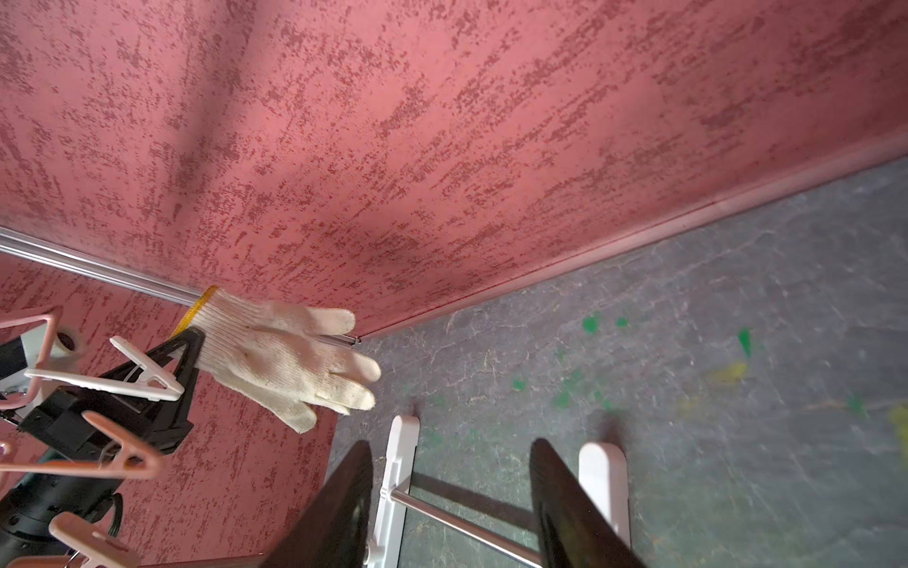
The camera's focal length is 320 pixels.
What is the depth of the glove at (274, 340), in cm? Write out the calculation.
True size ≈ 20.2 cm
Edge pixels: (202, 295), (374, 403)
Size in the image = sqrt((374 - 202)^2 + (403 - 295)^2) = 203 px
Distance from the camera = focal length * true size / size in the image = 320 * 20.2 / 203 = 31.8 cm
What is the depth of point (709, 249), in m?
0.356
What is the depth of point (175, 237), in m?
0.553
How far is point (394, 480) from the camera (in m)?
0.562
